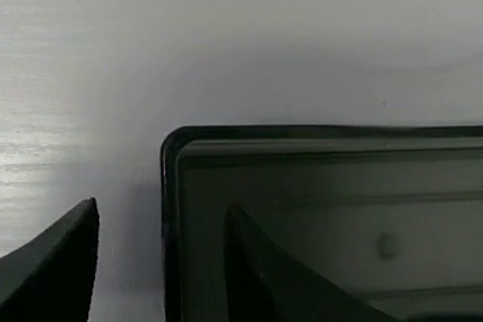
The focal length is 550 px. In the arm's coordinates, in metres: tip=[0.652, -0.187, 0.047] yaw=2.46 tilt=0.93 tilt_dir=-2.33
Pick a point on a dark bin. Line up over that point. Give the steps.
Dark bin: at (392, 241)
Going straight down, the gripper lands at: (153, 205)
Gap right in the image ≈ 0.081 m
Gap up in the image ≈ -0.012 m
Image right, in the arm's axes = (cos(yaw), sin(yaw)) = (cos(2.46), sin(2.46)) = (-0.777, 0.630)
Image up, in the arm's axes = (-sin(yaw), cos(yaw)) = (-0.630, -0.777)
Move = gap right * image right + gap up * image up = 0.081 * (-0.777, 0.630) + (-0.012) * (-0.630, -0.777) = (-0.055, 0.060) m
New position = tip + move = (0.652, -0.187) + (-0.055, 0.060) = (0.597, -0.127) m
Distance to move = sqrt((-0.055)^2 + 0.060^2) = 0.081 m
Lined up before the move (within 0.02 m)? 0.081 >= 0.02, so no
